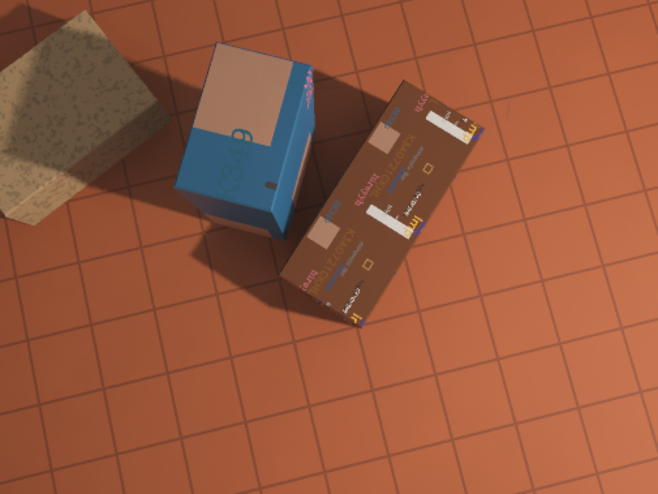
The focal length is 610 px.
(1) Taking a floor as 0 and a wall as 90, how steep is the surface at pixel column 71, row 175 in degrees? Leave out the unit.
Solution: 89
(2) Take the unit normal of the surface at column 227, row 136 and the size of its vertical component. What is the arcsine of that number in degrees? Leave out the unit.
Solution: 90
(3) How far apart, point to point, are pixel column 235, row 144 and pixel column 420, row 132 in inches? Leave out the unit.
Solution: 4.1
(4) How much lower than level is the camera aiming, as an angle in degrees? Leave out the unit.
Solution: 83
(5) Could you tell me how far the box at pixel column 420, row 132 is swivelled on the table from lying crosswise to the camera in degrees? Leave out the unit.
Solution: 58
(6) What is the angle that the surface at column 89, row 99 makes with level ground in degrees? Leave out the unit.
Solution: 0
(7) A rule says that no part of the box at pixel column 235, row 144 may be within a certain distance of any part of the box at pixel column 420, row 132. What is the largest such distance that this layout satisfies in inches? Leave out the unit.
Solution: 0.4
